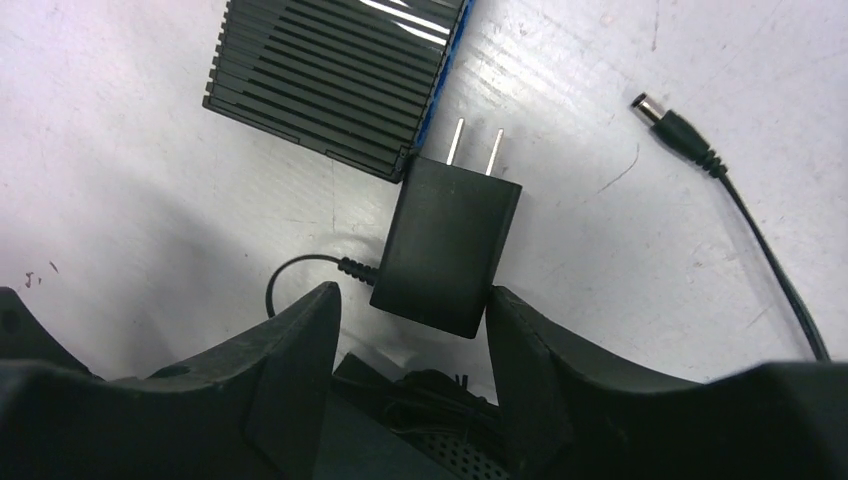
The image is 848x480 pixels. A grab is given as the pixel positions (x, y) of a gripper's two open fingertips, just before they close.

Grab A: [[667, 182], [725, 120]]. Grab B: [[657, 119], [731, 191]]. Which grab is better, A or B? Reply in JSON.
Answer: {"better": "A", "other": "slips"}

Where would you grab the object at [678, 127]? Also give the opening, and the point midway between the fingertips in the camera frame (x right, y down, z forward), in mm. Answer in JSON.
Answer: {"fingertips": [[660, 169], [710, 119]], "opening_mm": 20, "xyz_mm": [83, -30, 135]}

